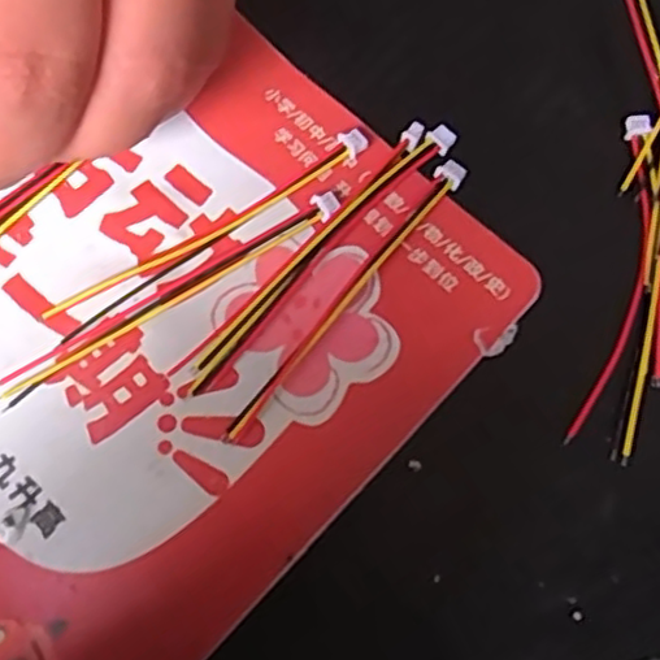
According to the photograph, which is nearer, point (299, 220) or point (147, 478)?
point (147, 478)

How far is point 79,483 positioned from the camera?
0.441 feet

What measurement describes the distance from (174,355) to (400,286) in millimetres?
46

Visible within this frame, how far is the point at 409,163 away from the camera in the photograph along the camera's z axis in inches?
6.39

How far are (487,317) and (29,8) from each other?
0.318 ft

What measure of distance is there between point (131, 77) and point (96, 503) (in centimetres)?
7.1

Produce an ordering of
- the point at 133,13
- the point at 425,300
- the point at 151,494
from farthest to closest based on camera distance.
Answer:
1. the point at 425,300
2. the point at 151,494
3. the point at 133,13

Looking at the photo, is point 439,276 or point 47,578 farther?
point 439,276

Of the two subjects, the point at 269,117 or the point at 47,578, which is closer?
the point at 47,578

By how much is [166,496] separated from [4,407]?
0.110 feet

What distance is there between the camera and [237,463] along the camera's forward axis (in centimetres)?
13.6

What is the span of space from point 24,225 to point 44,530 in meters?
0.059

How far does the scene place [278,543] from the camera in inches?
5.20

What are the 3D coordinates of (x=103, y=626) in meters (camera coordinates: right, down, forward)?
(-0.037, 0.048, 0.131)

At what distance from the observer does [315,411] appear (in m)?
0.142

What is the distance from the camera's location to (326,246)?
15.7 cm

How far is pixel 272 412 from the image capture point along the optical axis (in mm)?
142

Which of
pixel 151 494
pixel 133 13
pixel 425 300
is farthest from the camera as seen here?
pixel 425 300

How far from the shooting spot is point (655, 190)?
16.3 cm

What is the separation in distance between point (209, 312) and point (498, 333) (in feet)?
0.181

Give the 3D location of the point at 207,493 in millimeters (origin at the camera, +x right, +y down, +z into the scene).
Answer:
(-21, 27, 134)

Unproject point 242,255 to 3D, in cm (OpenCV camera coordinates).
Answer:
(-1.7, -1.5, 15.4)

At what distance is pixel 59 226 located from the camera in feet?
0.502
